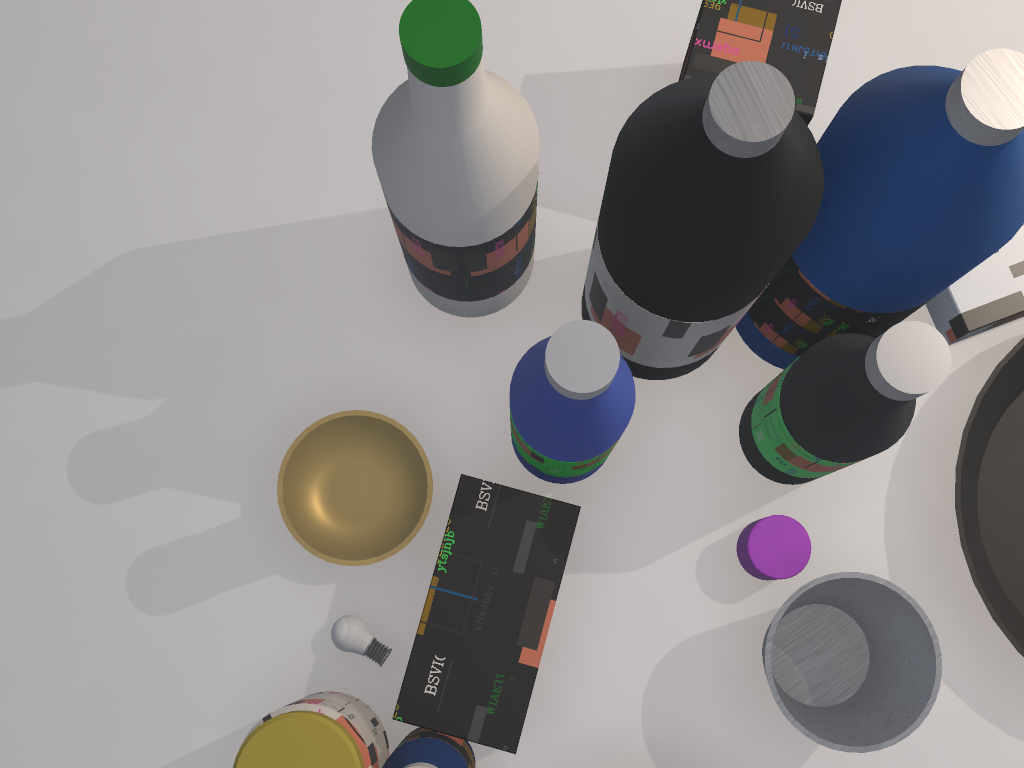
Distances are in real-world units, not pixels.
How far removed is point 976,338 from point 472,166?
0.36 m

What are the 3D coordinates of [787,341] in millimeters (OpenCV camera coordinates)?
(150, -23, 679)

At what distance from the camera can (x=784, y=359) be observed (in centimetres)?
71.4

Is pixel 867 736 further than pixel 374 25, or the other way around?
pixel 374 25

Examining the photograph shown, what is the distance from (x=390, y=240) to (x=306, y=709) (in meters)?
0.28

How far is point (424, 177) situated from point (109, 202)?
0.30 m

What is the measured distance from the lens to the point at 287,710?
61.4cm

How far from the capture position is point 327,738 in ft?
1.95

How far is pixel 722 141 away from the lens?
44.2 cm

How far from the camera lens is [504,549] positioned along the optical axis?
2.115ft

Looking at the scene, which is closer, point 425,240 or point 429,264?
point 425,240

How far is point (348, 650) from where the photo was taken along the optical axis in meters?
0.69

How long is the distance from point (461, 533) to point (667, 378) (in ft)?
0.54

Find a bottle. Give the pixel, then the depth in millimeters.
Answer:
(842,402), 557 millimeters

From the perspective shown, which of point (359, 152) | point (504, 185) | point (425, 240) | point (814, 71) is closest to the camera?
point (504, 185)

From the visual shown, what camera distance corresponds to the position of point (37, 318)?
74.3 cm

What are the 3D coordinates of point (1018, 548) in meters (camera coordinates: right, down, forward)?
(0.289, 0.094, 0.714)

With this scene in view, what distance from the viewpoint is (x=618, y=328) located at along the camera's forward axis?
64.8cm
